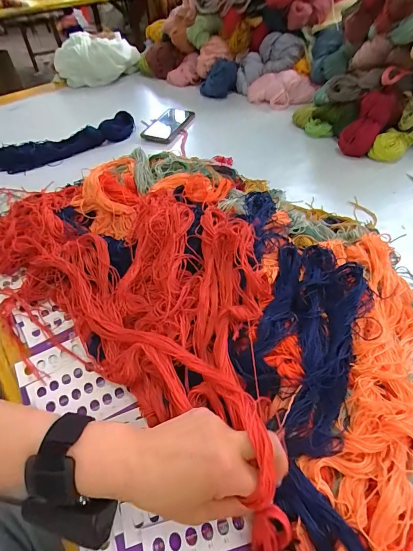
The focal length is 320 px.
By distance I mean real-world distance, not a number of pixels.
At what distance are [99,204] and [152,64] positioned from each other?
2.640ft

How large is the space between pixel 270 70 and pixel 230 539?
98.2cm

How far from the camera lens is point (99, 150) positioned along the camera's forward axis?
0.734m

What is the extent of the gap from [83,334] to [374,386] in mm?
316

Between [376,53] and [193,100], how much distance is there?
1.567ft

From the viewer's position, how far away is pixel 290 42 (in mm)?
824

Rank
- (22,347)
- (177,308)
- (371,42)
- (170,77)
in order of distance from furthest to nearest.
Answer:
(170,77) > (371,42) > (22,347) > (177,308)

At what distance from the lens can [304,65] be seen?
84.9 cm

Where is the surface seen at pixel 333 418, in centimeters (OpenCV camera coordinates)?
(11.7, 13.2, 29.7)

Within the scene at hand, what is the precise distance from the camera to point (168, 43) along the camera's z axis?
3.252 ft

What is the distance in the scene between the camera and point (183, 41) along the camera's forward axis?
1012 mm

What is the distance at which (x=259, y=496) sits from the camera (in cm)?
22.7

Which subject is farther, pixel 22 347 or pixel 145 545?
pixel 22 347

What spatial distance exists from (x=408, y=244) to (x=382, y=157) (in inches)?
9.37

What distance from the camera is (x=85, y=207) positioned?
0.488 meters

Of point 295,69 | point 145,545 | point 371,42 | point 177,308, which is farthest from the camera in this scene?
point 295,69

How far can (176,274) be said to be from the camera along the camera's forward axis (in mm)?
368

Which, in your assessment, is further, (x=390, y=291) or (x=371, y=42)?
(x=371, y=42)

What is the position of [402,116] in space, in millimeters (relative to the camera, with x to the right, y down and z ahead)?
(385, -312, 632)

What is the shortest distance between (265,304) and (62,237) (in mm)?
296

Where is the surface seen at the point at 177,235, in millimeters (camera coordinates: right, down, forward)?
(-34, -47, 378)

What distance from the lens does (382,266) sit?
38.9cm

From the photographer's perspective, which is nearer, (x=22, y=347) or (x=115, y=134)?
(x=22, y=347)
